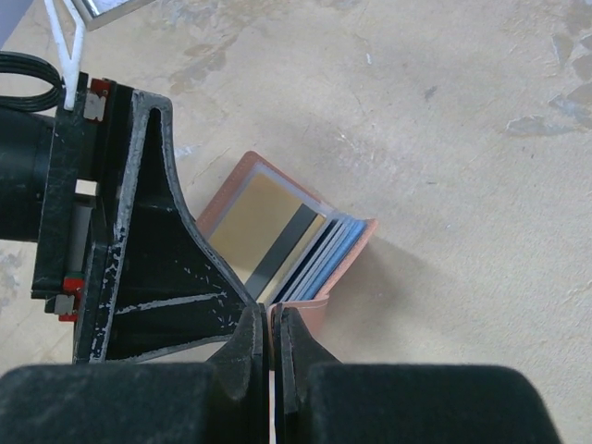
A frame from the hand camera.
**Question:** Tell me if the spot at x=564, y=376 is farther away than the spot at x=446, y=167.
A) No B) Yes
**Answer:** A

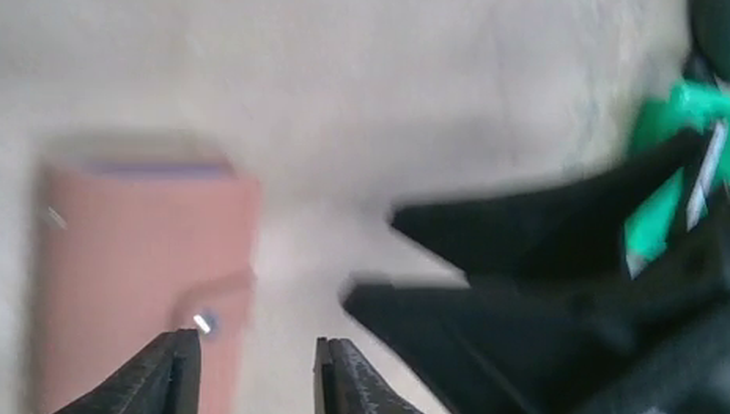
**Question:** Tell me if the spot at x=343, y=118 is farther away than the spot at x=397, y=384.
A) Yes B) No
**Answer:** B

